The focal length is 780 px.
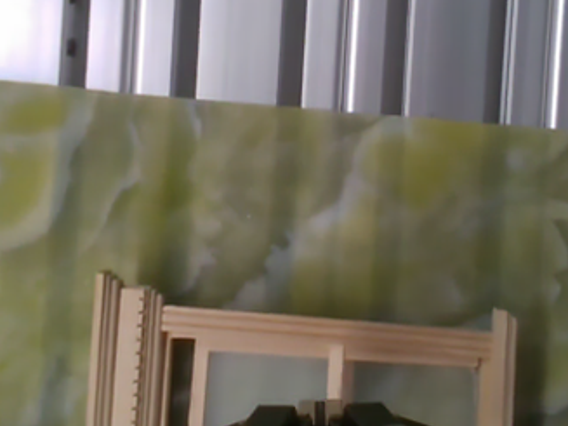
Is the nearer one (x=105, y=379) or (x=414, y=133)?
(x=105, y=379)

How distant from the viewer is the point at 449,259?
0.29 meters

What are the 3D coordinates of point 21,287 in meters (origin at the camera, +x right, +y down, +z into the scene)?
(-0.094, 0.027, 0.292)

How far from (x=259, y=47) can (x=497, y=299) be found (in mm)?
131

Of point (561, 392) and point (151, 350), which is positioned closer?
point (151, 350)

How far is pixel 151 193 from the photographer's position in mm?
292

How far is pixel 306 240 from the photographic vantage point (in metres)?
0.29

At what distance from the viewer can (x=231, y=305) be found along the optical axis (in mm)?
293

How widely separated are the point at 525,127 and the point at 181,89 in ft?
0.43

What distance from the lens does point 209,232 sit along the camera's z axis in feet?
0.96

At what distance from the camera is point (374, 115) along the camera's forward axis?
0.29 metres

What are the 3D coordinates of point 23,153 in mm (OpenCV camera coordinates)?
(-94, -21, 291)

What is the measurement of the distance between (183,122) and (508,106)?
0.405ft

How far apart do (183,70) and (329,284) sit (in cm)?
9.6

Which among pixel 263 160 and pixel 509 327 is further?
pixel 263 160

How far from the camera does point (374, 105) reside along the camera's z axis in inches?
11.61

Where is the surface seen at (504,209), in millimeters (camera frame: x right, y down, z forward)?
(84, -1, 295)

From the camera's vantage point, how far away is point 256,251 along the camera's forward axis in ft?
0.96

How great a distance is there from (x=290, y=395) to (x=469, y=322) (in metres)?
0.07

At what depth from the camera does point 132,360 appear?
0.891 ft
